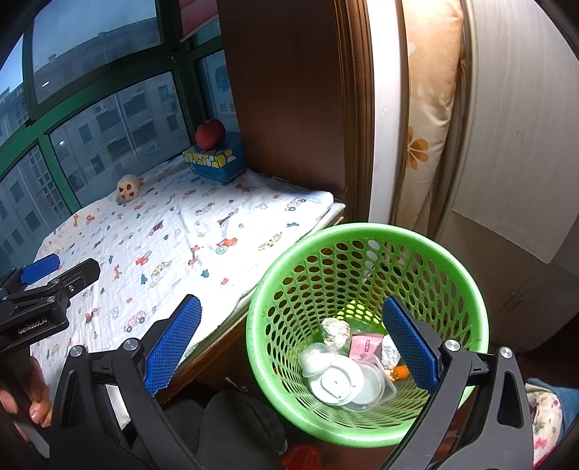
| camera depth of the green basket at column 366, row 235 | 29.6 centimetres |
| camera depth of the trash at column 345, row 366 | 30.0 centimetres |
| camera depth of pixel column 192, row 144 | 87.0 centimetres |
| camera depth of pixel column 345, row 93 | 29.2 centimetres |
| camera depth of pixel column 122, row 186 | 58.8 centimetres |
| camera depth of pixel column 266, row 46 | 30.9 centimetres |
